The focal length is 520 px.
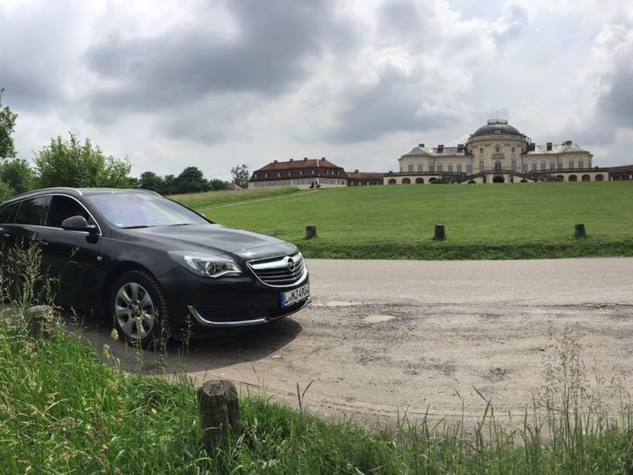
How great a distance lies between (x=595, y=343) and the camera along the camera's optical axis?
18.0 ft

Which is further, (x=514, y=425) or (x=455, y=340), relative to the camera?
(x=455, y=340)

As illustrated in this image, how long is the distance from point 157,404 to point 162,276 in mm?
1795

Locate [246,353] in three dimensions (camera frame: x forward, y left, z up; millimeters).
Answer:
(5392, 726, -1200)

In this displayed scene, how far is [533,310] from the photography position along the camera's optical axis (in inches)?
281

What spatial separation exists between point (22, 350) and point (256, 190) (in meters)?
66.3

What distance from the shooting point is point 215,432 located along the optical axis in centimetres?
275

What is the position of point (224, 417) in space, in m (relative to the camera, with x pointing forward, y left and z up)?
(2.74, 0.49, -0.96)

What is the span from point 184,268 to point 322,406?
2003 millimetres

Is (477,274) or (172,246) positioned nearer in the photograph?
(172,246)

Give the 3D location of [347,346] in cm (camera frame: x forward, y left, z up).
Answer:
(559, -33, -117)

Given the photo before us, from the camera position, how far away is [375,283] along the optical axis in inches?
387

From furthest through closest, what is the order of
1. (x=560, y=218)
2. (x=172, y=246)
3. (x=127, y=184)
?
(x=127, y=184)
(x=560, y=218)
(x=172, y=246)

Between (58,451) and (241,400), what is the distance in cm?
117

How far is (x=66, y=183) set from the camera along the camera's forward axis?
31.8m

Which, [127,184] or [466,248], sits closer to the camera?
[466,248]

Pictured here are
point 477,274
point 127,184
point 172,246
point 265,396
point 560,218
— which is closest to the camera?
point 265,396

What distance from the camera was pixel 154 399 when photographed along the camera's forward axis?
3705mm

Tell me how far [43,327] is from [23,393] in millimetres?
828

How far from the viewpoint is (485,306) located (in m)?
7.43

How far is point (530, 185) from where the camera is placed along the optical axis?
60.7 metres

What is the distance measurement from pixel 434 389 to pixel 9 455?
3.06 meters

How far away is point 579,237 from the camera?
1550 cm
